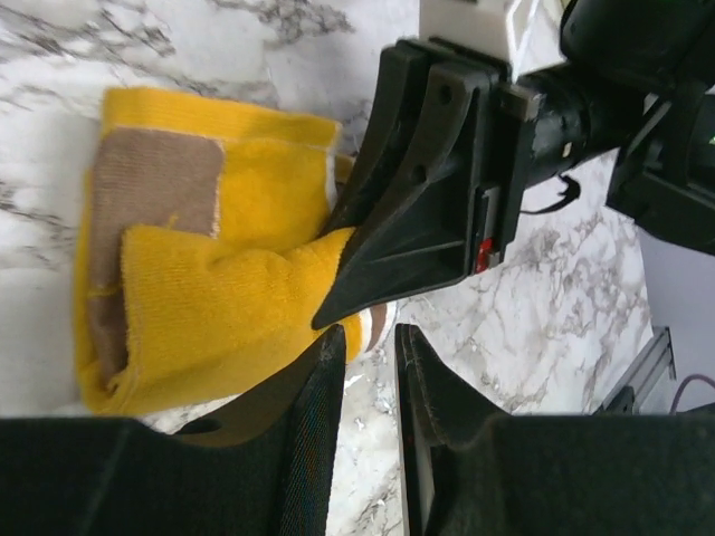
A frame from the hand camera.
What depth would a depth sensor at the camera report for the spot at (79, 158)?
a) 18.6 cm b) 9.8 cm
a
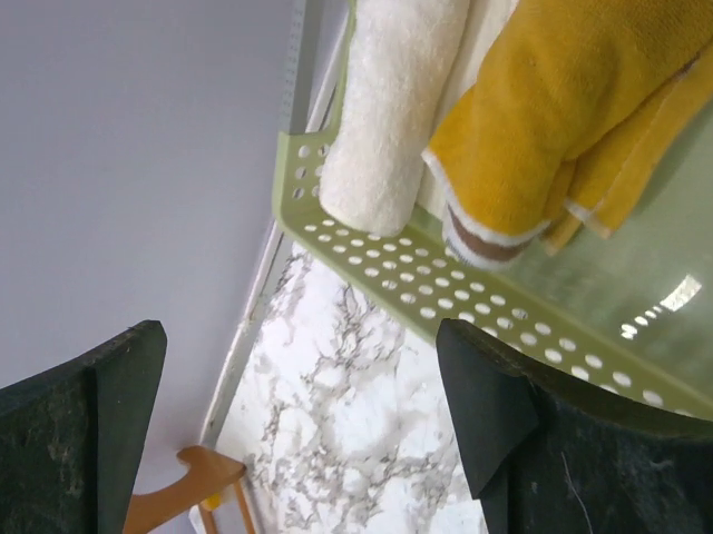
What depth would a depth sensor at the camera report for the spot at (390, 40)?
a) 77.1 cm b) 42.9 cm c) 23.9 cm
c
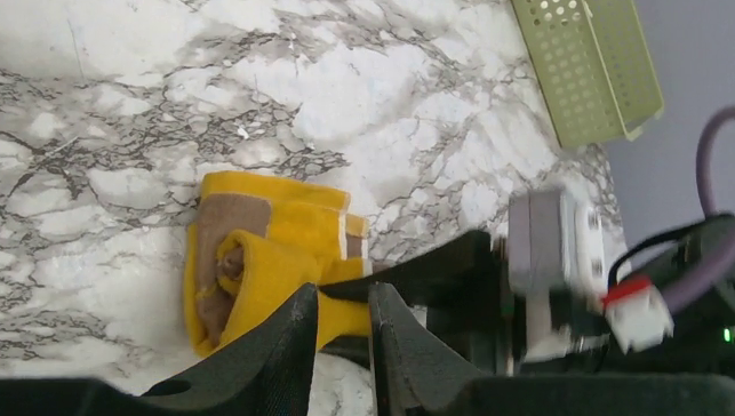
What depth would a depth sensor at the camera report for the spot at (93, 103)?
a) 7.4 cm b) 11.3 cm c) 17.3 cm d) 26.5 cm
d
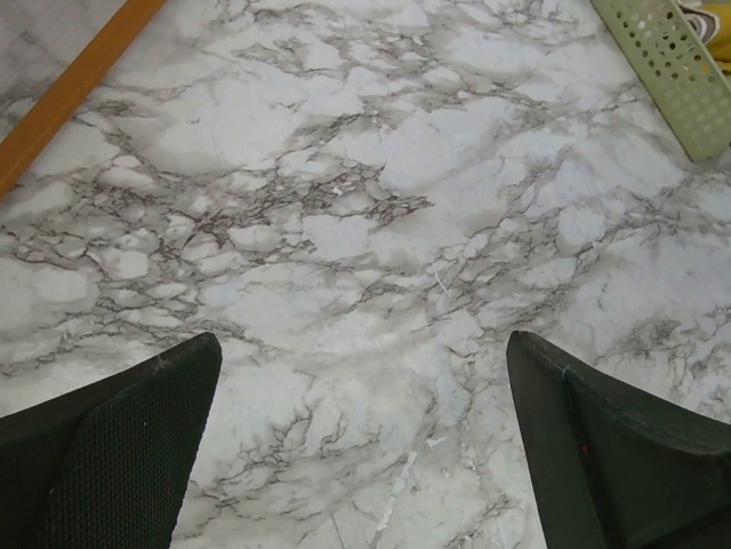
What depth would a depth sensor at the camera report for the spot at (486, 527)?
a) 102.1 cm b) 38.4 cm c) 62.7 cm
b
